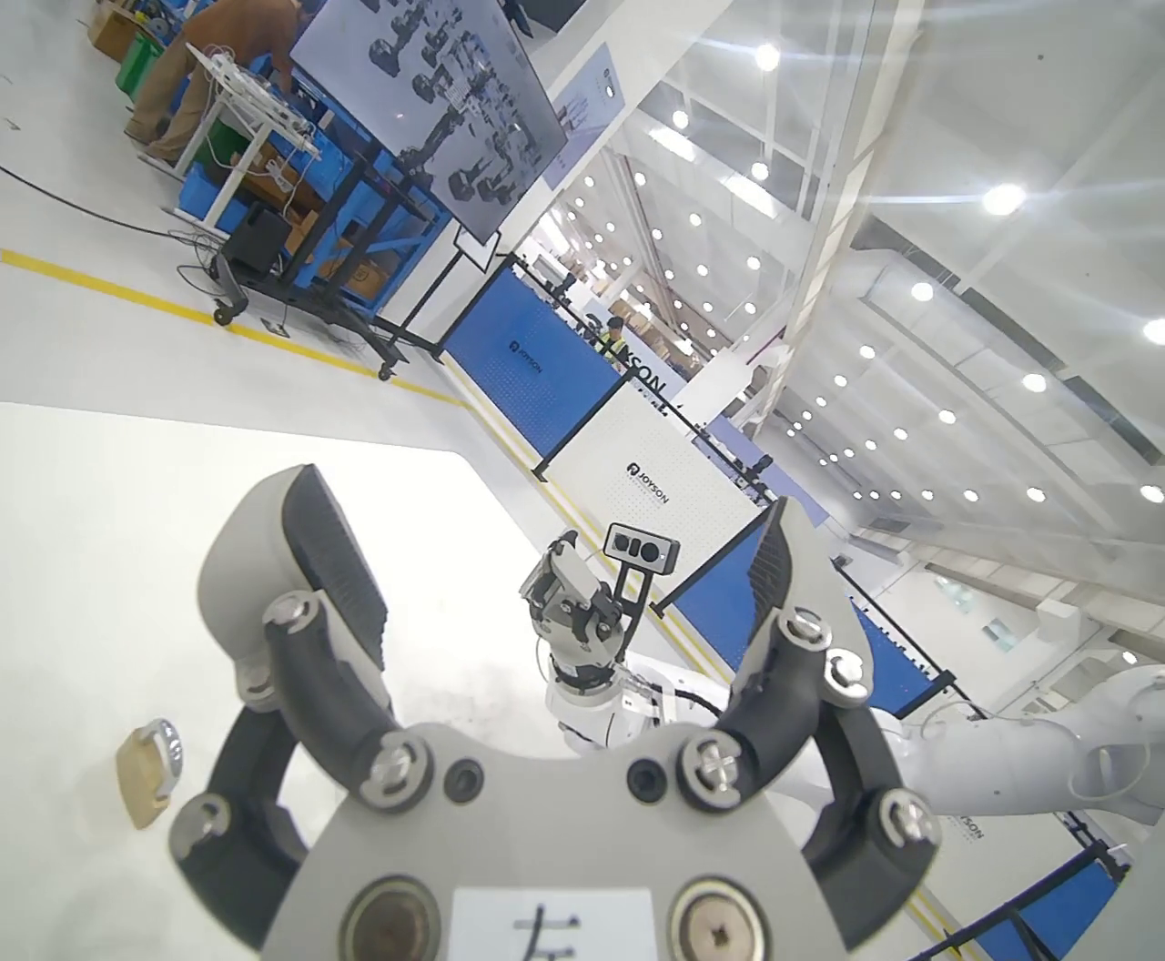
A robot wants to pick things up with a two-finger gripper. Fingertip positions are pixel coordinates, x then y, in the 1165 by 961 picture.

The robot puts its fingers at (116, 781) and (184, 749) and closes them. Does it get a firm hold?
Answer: Yes

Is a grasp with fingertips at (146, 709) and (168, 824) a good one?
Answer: Yes

